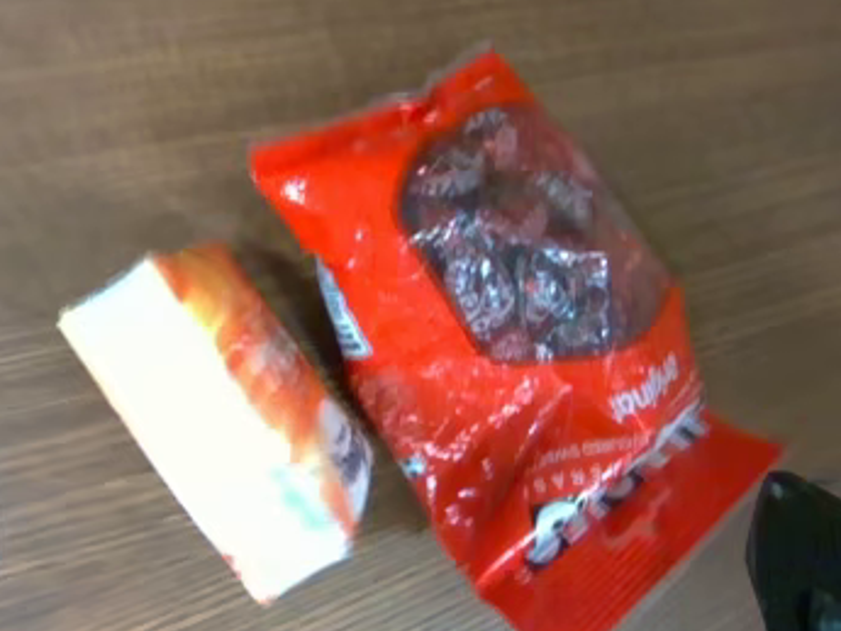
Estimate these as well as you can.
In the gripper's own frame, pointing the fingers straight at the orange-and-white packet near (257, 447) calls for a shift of 2.3 centimeters left and 3.7 centimeters down.
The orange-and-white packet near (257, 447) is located 7.0 centimeters from the end effector's fingertips.
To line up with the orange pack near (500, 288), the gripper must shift right.
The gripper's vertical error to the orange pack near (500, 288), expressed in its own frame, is 3.0 centimeters down.
